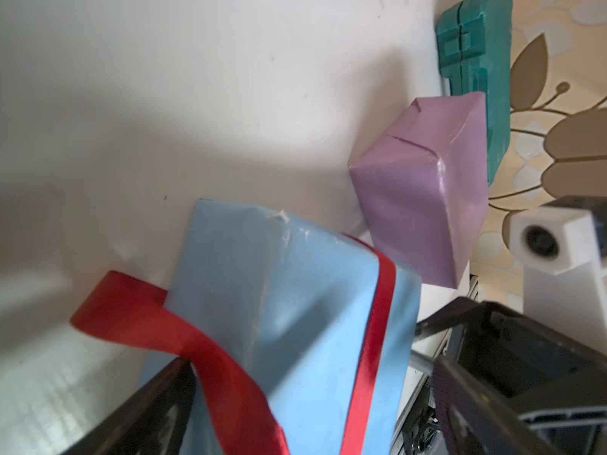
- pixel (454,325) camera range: 7.7 inches.
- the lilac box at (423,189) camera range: 7.6 inches.
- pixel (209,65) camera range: 5.4 inches.
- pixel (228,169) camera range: 5.9 inches.
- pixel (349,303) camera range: 4.5 inches.
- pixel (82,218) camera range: 4.3 inches.
